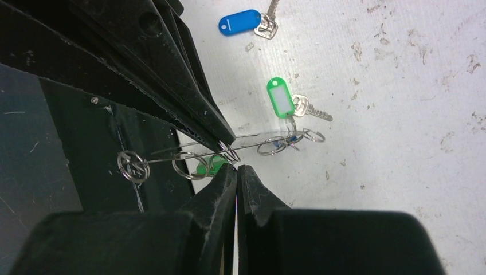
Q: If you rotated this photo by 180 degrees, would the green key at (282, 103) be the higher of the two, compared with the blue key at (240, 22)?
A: yes
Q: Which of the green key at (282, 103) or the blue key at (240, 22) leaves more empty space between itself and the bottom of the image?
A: the blue key
